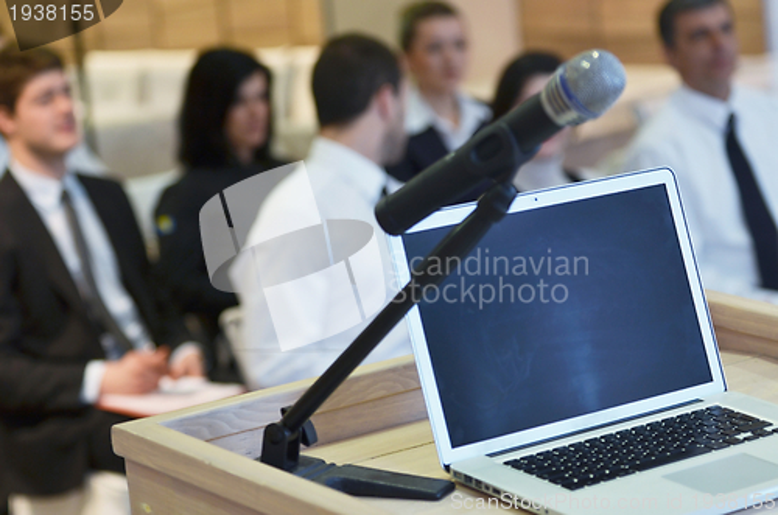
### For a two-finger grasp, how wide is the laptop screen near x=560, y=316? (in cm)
~25 centimetres.

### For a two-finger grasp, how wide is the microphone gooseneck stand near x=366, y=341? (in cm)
~14 centimetres.

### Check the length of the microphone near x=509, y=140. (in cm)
~21 centimetres.

